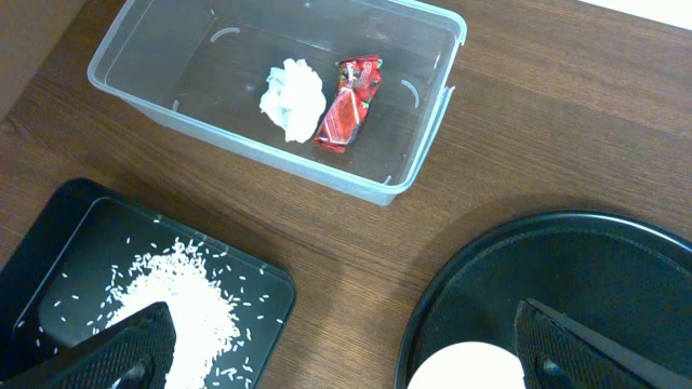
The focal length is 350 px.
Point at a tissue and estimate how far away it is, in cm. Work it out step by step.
Position in the image: (292, 102)
Edges: (271, 119), (320, 78)
Apparent span = sqrt((320 - 271)^2 + (119 - 78)^2) = 64 px
Actual span: about 6.9 cm
Distance = focal length * actual span / apparent span = 350 * 6.9 / 64 = 37.7 cm
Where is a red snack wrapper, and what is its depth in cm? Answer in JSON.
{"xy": [359, 69], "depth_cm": 39.4}
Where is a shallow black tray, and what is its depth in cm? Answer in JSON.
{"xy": [595, 263], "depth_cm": 35.1}
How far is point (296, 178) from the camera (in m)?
0.39
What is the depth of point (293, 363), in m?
0.34
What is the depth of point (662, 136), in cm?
39.1
